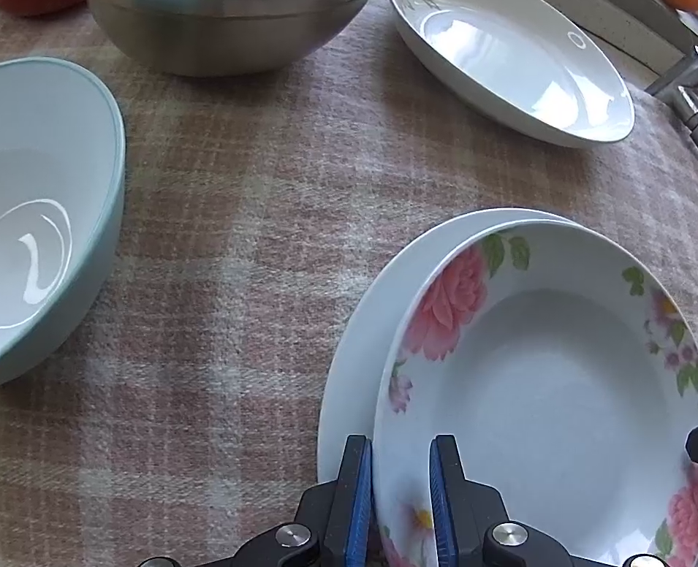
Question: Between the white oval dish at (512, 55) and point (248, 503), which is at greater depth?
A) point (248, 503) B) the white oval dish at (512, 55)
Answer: B

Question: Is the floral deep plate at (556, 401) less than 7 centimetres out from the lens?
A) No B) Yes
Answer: A

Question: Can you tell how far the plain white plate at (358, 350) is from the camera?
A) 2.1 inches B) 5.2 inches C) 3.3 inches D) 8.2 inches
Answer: B

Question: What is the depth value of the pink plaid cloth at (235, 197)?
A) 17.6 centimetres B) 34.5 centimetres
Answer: A

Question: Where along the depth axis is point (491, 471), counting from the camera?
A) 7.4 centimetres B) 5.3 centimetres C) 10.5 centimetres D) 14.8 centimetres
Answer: D

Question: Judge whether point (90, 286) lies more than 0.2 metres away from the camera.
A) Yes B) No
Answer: B

